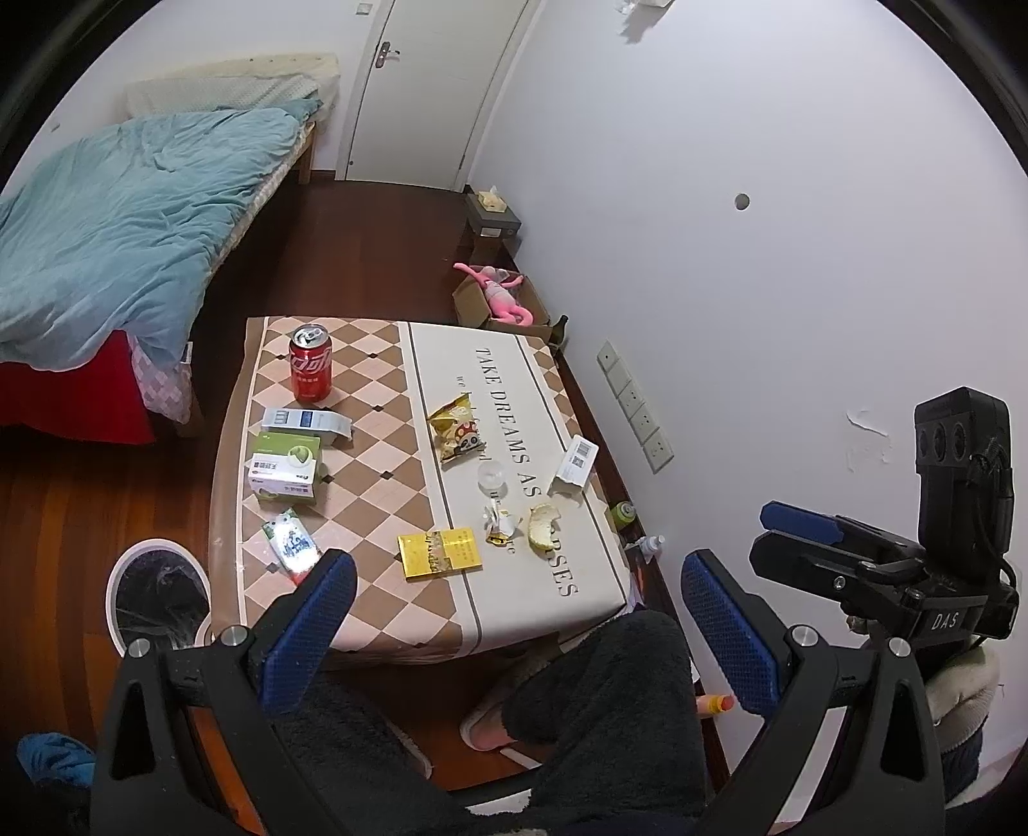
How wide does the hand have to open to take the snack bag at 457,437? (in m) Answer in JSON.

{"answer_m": 0.072}

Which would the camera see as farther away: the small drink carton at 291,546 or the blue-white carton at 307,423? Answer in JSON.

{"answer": "blue-white carton"}

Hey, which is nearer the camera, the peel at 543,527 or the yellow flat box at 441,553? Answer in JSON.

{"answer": "yellow flat box"}

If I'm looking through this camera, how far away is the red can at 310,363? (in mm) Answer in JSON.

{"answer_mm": 466}

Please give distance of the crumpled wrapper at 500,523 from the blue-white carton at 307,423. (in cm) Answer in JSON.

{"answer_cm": 31.1}

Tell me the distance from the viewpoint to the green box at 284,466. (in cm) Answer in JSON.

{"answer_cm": 42.1}

